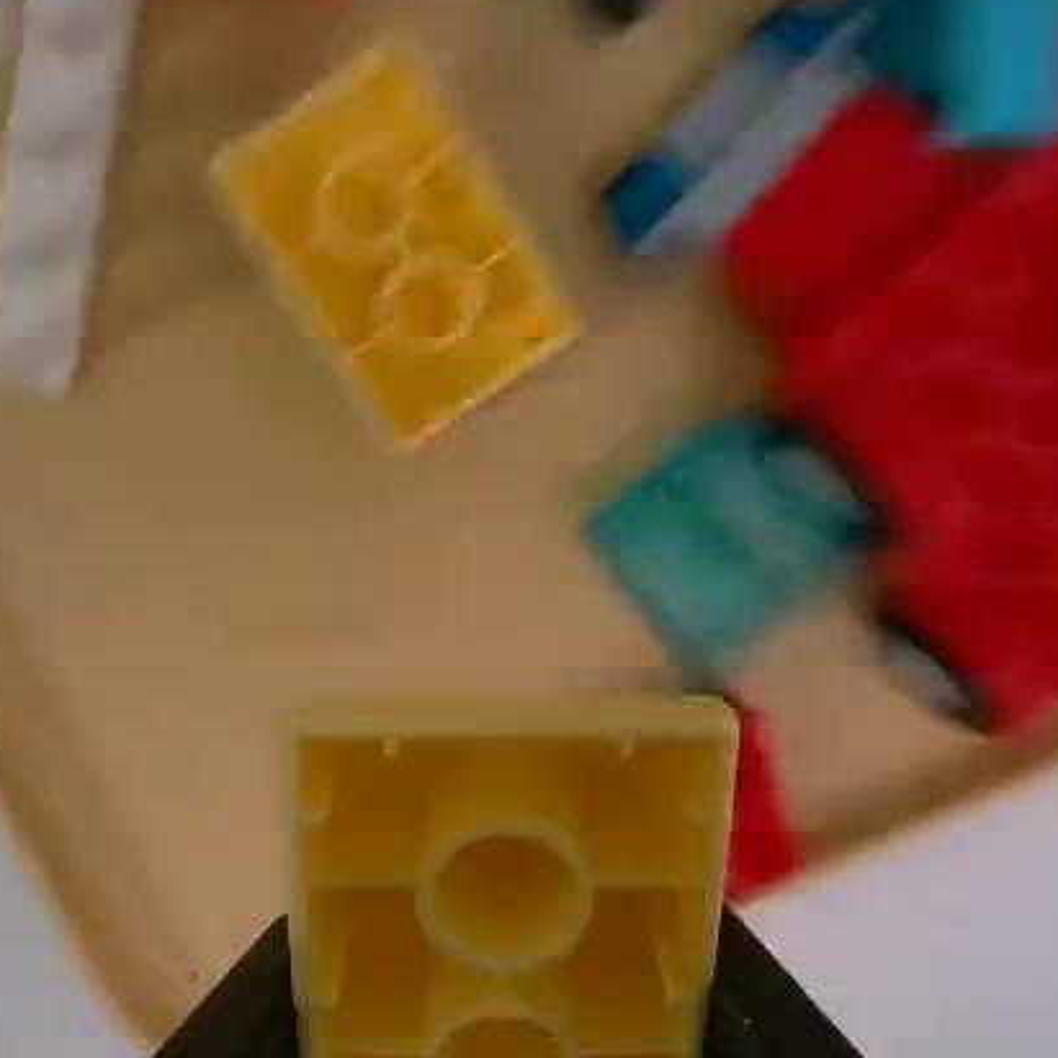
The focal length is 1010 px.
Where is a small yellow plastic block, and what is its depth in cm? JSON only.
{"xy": [508, 899], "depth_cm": 7.7}
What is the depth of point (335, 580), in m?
0.175
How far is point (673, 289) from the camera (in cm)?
17.1
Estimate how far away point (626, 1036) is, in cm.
7.8
